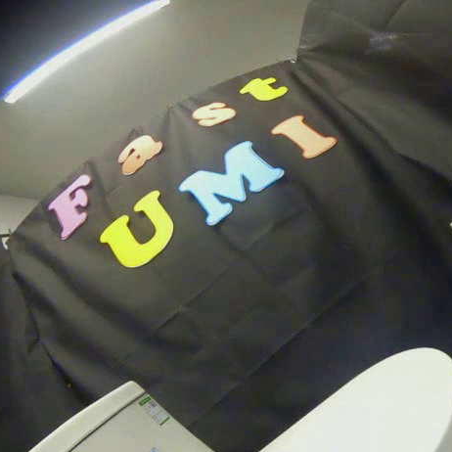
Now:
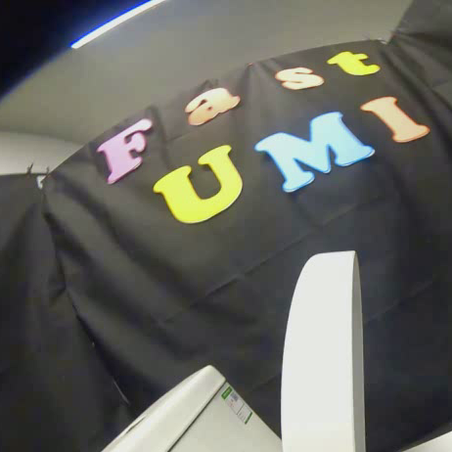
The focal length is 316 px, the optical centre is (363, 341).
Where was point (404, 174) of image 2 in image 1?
[316, 188]
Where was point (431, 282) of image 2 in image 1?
[357, 286]
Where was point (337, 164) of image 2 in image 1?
[251, 191]
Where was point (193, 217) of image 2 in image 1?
[136, 261]
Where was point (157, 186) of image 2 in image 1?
[102, 237]
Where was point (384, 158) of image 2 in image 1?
[294, 176]
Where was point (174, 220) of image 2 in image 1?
[120, 266]
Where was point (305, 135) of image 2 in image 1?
[221, 169]
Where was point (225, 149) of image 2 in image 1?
[155, 194]
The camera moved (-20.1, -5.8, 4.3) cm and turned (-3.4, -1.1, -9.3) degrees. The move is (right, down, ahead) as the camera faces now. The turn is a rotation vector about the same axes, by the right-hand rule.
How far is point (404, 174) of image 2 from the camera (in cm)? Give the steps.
Match in image 1: (316, 188)
Lens distortion: too large to triangulate
Depth by eye: about 97.5 cm
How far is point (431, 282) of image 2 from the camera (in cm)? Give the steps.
Match in image 1: (357, 286)
Lens distortion: too large to triangulate
Depth by eye: about 109.4 cm
